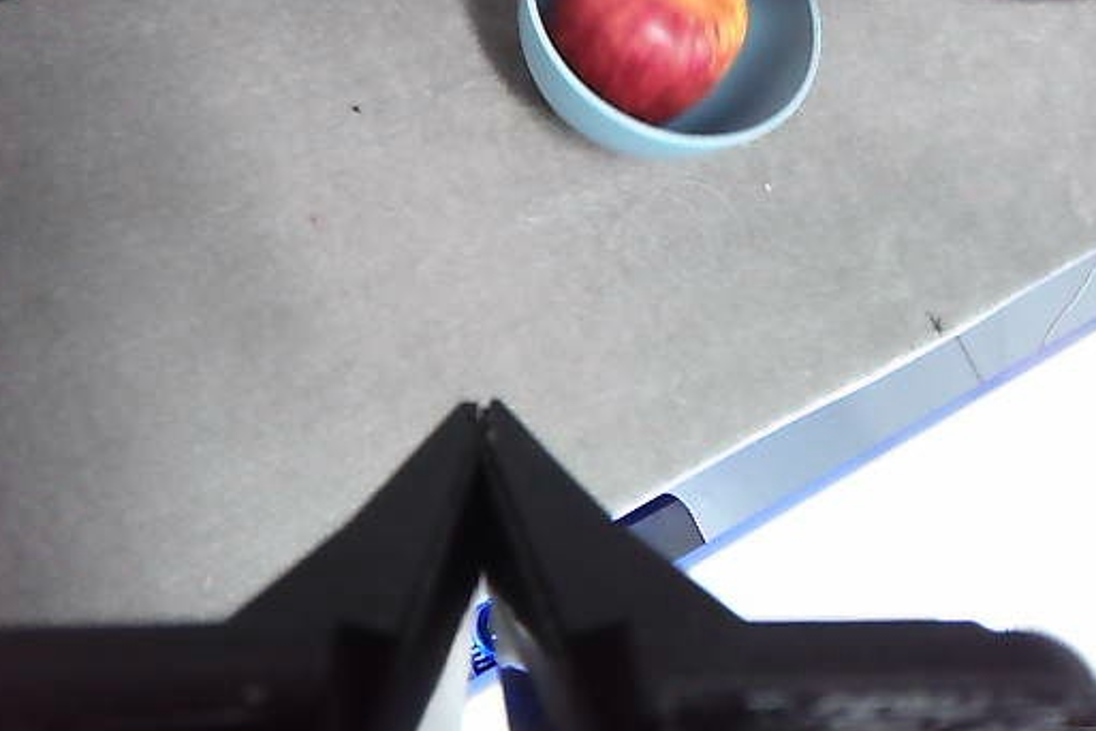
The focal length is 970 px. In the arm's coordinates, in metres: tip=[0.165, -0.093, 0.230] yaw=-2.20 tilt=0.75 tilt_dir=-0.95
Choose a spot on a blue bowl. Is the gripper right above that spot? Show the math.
Blue bowl: at (765, 86)
Spot straight below the gripper: (301, 545)
Offset right in the picture ≈ 0.171 m
Offset up in the picture ≈ 0.175 m
Picture right, in the arm's axes = (cos(yaw), sin(yaw)) = (cos(-2.20), sin(-2.20)) = (-0.589, -0.808)
Picture up, in the arm's axes = (-sin(yaw), cos(yaw)) = (0.808, -0.589)
Move = offset right × picture right + offset up × picture up = 0.171 × (-0.589, -0.808) + 0.175 × (0.808, -0.589) = (0.041, -0.241) m
Goal = tip + move = (0.165, -0.093) + (0.041, -0.241) = (0.206, -0.334) m
Length of the move = √(0.041² + (-0.241)²) = 0.244 m
Lined up (within 0.02 m)? 0.244 ≥ 0.02, so no
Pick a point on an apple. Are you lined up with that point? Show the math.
Apple: at (646, 20)
Spot straight below the gripper: (301, 545)
Offset right in the picture ≈ 0.110 m
Offset up in the picture ≈ 0.182 m
Picture right, in the arm's axes = (cos(yaw), sin(yaw)) = (cos(-2.20), sin(-2.20)) = (-0.589, -0.808)
Picture up, in the arm's axes = (-sin(yaw), cos(yaw)) = (0.808, -0.589)
Move = offset right × picture right + offset up × picture up = 0.110 × (-0.589, -0.808) + 0.182 × (0.808, -0.589) = (0.082, -0.196) m
Goal = tip + move = (0.165, -0.093) + (0.082, -0.196) = (0.247, -0.289) m
Length of the move = √(0.082² + (-0.196)²) = 0.212 m
Lined up (within 0.02 m)? 0.212 ≥ 0.02, so no
